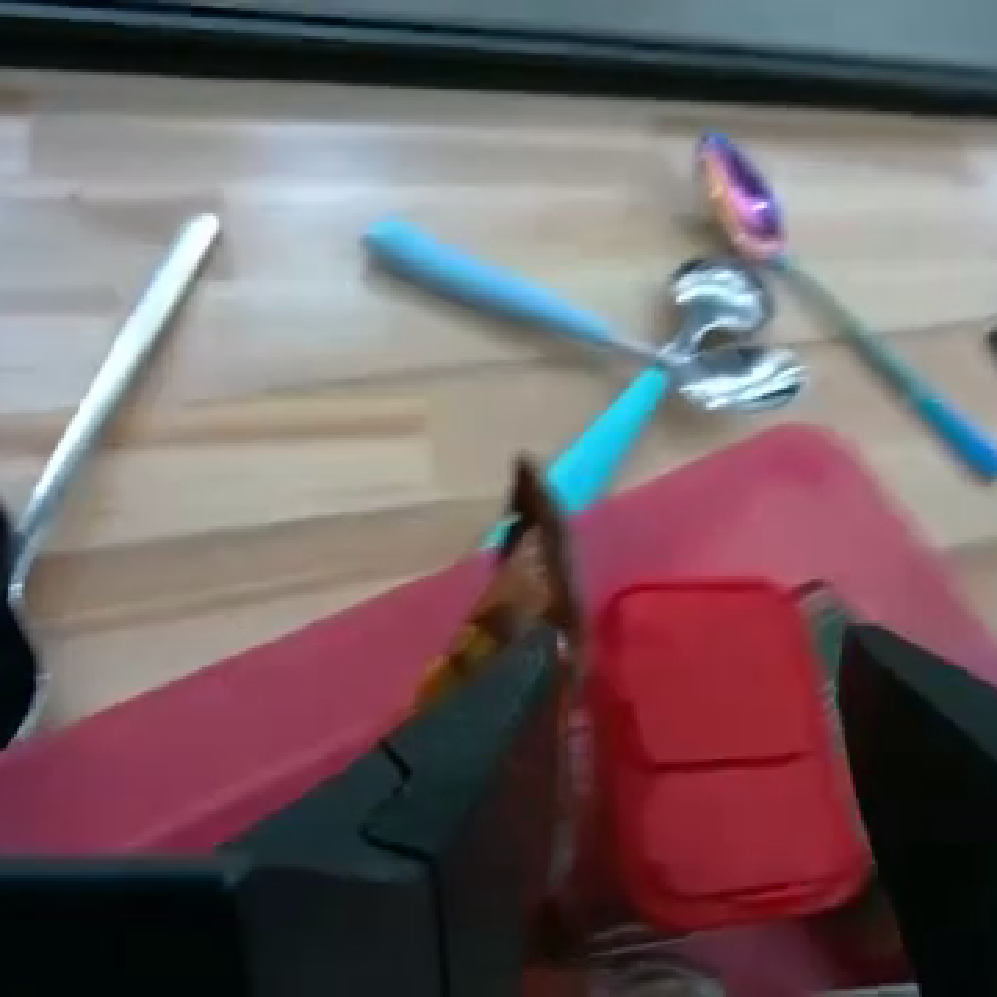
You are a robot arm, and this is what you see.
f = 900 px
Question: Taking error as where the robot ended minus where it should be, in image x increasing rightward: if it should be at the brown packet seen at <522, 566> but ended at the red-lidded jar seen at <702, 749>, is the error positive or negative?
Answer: positive

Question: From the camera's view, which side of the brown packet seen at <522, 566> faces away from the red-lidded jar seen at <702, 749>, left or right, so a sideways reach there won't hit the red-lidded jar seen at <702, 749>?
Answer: left

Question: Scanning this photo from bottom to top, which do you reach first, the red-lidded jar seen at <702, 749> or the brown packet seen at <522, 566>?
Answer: the red-lidded jar

